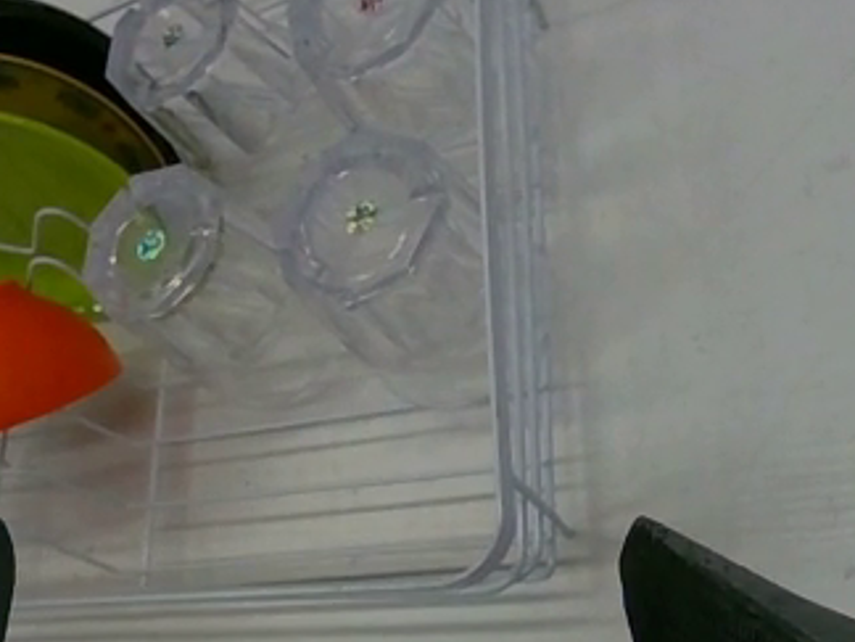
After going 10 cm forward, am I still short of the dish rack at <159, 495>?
yes
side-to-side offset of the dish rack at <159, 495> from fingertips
7.8 cm to the left
